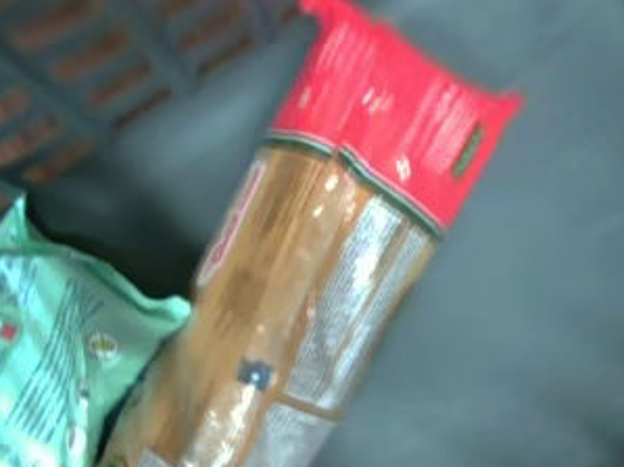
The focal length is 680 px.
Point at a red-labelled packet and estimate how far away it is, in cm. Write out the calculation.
Location: (378, 107)
Endpoints: (305, 64), (481, 168)
Apparent size = √((481 − 305)² + (168 − 64)²) = 204 px
Actual size ≈ 7.6 cm
Distance from the camera = focal length × actual size / apparent size = 680 × 7.6 / 204 = 25.3 cm
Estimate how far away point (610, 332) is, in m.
0.281
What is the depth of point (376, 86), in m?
0.236
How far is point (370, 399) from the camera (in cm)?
27.8
